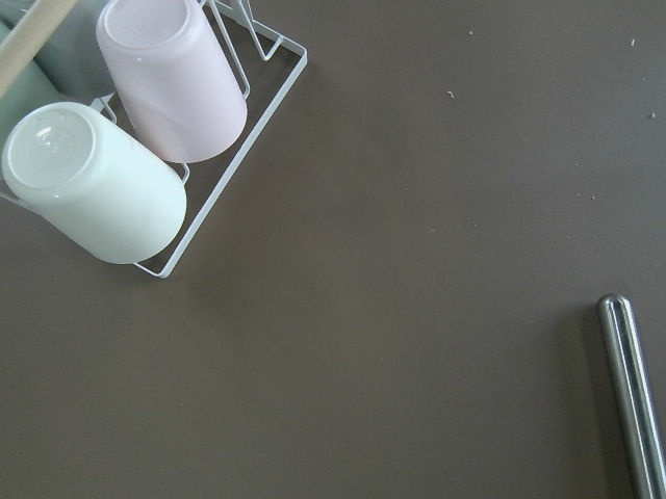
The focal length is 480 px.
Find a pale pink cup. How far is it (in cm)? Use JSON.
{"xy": [177, 78], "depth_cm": 26.3}
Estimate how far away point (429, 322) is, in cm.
38.5
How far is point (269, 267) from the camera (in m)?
0.393
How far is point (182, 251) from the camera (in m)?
0.394
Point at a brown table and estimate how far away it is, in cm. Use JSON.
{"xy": [416, 261], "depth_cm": 39.5}
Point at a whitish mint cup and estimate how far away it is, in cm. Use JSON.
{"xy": [94, 188], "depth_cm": 24.2}
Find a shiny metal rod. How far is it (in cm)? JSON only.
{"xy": [634, 394], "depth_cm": 36.0}
